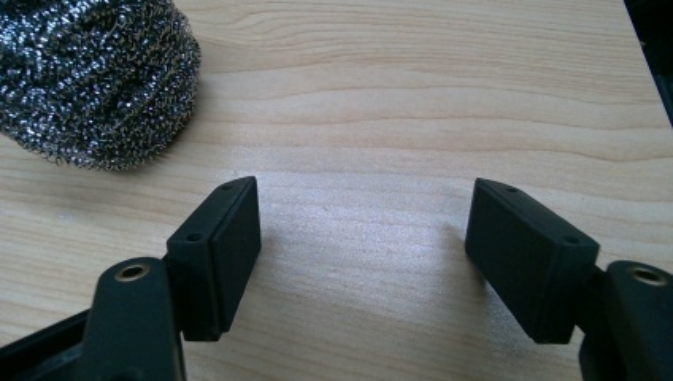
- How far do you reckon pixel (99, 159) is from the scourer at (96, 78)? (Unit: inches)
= 1.0
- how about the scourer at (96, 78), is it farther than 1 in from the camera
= Yes
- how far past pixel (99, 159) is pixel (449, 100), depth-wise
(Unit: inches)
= 1.2
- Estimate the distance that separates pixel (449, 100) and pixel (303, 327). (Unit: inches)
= 3.9
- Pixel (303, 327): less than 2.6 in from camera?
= No
